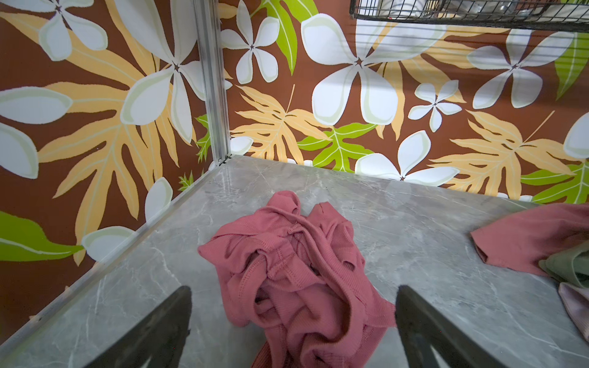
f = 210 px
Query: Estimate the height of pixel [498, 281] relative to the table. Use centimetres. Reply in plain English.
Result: It's 0.0 centimetres up.
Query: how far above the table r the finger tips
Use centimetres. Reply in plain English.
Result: The tips are 13.6 centimetres up.
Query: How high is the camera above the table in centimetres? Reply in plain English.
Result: It's 22.8 centimetres up.
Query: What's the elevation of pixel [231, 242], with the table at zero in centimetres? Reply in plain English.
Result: Its height is 3.8 centimetres.
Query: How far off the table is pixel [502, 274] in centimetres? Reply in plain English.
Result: Its height is 0.0 centimetres.
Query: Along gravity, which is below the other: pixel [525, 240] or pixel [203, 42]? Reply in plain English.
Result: It's pixel [525, 240].
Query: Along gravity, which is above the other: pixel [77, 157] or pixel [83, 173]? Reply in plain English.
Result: Pixel [77, 157] is higher.
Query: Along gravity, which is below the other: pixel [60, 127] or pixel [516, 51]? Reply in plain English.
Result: It's pixel [60, 127].
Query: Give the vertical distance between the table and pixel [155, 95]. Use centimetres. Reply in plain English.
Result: Its height is 15.1 centimetres.
